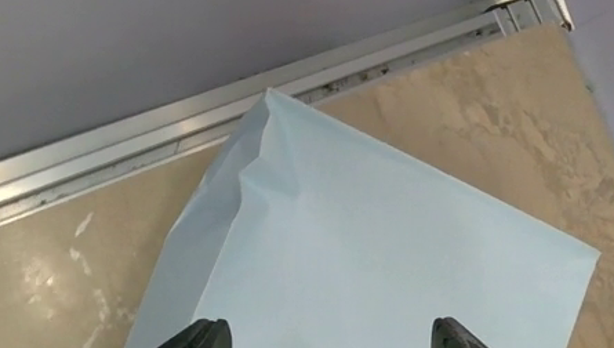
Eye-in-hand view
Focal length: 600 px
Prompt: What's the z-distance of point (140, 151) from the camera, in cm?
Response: 38.1 cm, roughly.

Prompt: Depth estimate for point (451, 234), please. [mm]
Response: Depth: 304 mm.

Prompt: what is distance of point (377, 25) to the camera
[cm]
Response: Close to 46.0 cm.

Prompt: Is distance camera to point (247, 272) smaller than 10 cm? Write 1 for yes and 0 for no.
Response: 0

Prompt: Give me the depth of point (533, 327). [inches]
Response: It's roughly 12.2 in from the lens.

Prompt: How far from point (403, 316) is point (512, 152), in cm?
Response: I get 22.6 cm.

